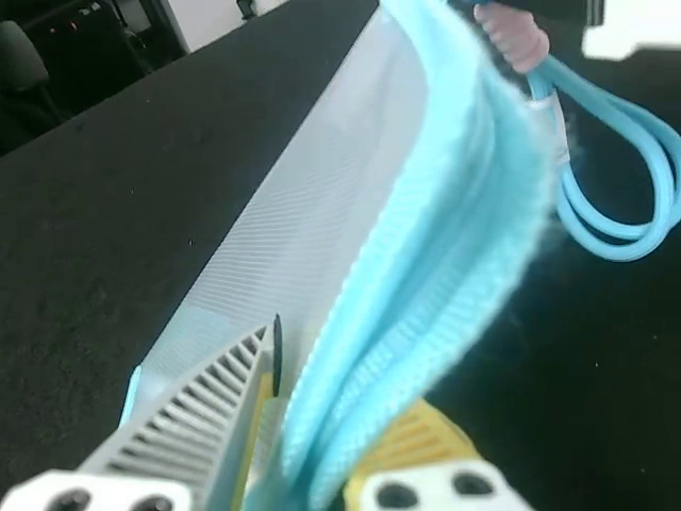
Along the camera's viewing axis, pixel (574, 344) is 22.8 centimetres out.
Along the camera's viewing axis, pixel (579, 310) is 23.7 centimetres out.
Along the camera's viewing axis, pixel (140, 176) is 37.3 centimetres out.
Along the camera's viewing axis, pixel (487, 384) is 22.6 centimetres out.
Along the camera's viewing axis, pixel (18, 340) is 30.4 centimetres out.
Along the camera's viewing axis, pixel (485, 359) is 23.3 centimetres out.
